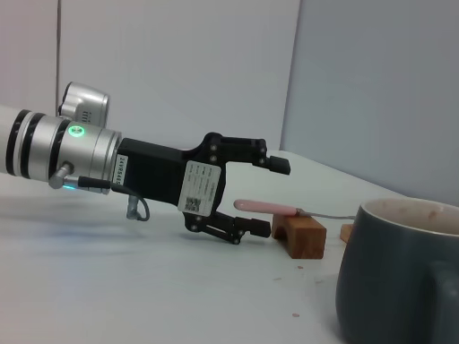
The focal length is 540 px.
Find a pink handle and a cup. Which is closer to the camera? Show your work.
Pink handle: at (243, 204), depth ≈ 49.1 cm
Cup: at (414, 291), depth ≈ 30.3 cm
Depths: 30.3 < 49.1
Closer to the camera: cup
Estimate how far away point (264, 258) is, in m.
0.477
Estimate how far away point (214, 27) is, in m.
0.909
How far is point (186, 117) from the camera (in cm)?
92.9
